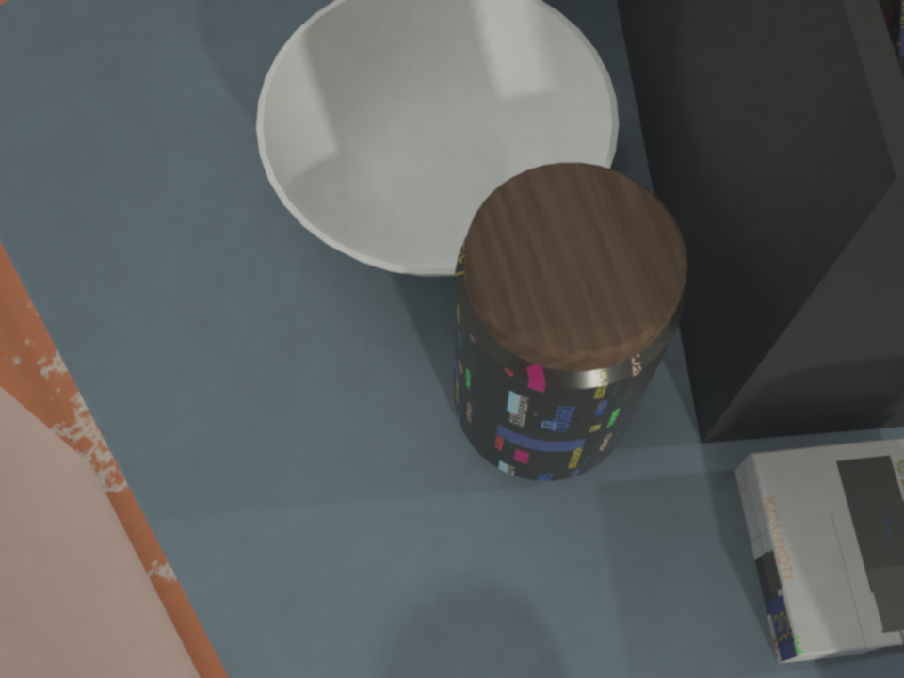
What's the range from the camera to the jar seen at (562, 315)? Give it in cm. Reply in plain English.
I'd say 32.8 cm.
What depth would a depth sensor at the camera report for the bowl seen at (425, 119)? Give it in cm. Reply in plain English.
Looks like 52.3 cm.
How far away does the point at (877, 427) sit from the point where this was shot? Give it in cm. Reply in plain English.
The point at (877, 427) sits about 45.8 cm away.
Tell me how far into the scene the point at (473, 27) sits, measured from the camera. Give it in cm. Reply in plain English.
The depth is 51.8 cm.
